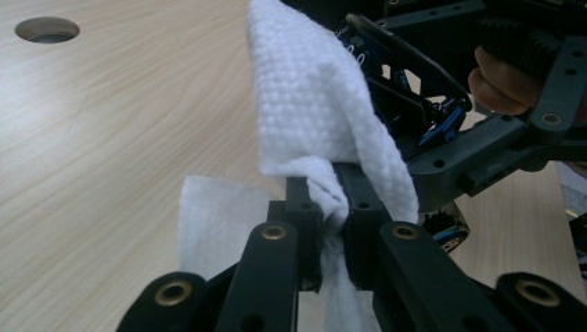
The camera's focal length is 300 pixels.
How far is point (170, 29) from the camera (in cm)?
33.5
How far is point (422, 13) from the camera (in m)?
0.141
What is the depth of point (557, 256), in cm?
24.9
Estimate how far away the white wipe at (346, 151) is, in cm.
9.7
